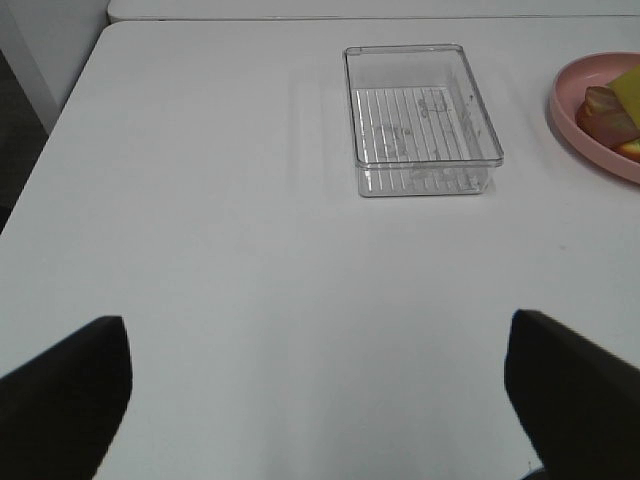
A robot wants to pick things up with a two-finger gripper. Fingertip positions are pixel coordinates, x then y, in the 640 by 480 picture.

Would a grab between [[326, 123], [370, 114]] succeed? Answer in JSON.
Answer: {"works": true}

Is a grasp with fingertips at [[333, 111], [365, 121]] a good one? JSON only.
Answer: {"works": true}

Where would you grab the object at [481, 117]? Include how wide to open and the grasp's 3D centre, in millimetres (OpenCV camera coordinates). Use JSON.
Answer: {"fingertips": [[444, 108], [487, 104]], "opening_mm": 47, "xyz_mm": [158, -120, 532]}

